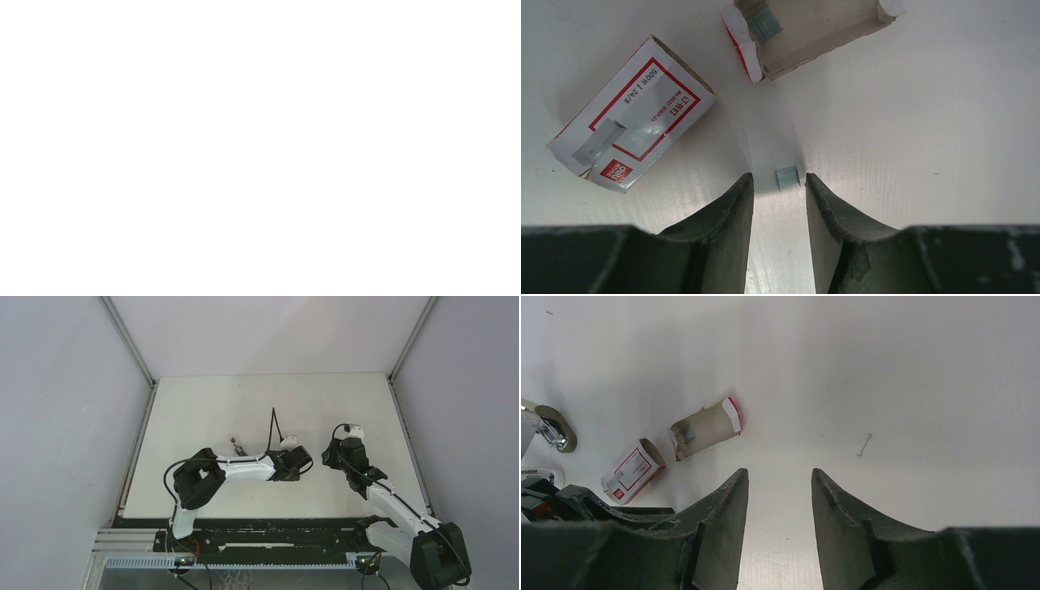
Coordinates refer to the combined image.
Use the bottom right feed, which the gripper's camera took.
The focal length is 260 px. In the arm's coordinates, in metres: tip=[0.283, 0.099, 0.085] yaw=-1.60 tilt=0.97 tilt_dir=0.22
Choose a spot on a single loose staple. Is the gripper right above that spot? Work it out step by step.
Single loose staple: at (868, 439)
Where the gripper would land: (812, 466)
Gap right in the picture ≈ 0.046 m
Gap up in the picture ≈ 0.022 m
Picture right, in the arm's axes = (cos(yaw), sin(yaw)) = (cos(-1.60), sin(-1.60)) = (-0.029, -1.000)
Picture up, in the arm's axes = (-sin(yaw), cos(yaw)) = (1.000, -0.029)
Move = gap right × picture right + gap up × picture up = 0.046 × (-0.029, -1.000) + 0.022 × (1.000, -0.029) = (0.021, -0.047) m
New position = tip + move = (0.283, 0.099) + (0.021, -0.047) = (0.304, 0.052) m
Distance to move = √(0.021² + (-0.047)²) = 0.051 m
Lined up (within 0.02 m)? 0.051 ≥ 0.02, so no
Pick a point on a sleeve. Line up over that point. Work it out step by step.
Sleeve: at (633, 469)
Where the gripper would land: (812, 466)
Gap right in the picture ≈ -0.184 m
Gap up in the picture ≈ -0.005 m
Picture right, in the arm's axes = (cos(yaw), sin(yaw)) = (cos(-1.60), sin(-1.60)) = (-0.029, -1.000)
Picture up, in the arm's axes = (-sin(yaw), cos(yaw)) = (1.000, -0.029)
Move = gap right × picture right + gap up × picture up = -0.184 × (-0.029, -1.000) + (-0.005) × (1.000, -0.029) = (0.000, 0.184) m
New position = tip + move = (0.283, 0.099) + (0.000, 0.184) = (0.283, 0.283) m
Distance to move = √(0.000² + 0.184²) = 0.184 m
Lined up before moving (within 0.02 m)? 0.184 ≥ 0.02, so no
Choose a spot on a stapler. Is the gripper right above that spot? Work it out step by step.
Stapler: at (549, 427)
Where the gripper would land: (812, 466)
Gap right in the picture ≈ -0.318 m
Gap up in the picture ≈ 0.044 m
Picture right, in the arm's axes = (cos(yaw), sin(yaw)) = (cos(-1.60), sin(-1.60)) = (-0.029, -1.000)
Picture up, in the arm's axes = (-sin(yaw), cos(yaw)) = (1.000, -0.029)
Move = gap right × picture right + gap up × picture up = -0.318 × (-0.029, -1.000) + 0.044 × (1.000, -0.029) = (0.053, 0.317) m
New position = tip + move = (0.283, 0.099) + (0.053, 0.317) = (0.336, 0.416) m
Distance to move = √(0.053² + 0.317²) = 0.321 m
Lined up (within 0.02 m)? 0.321 ≥ 0.02, so no
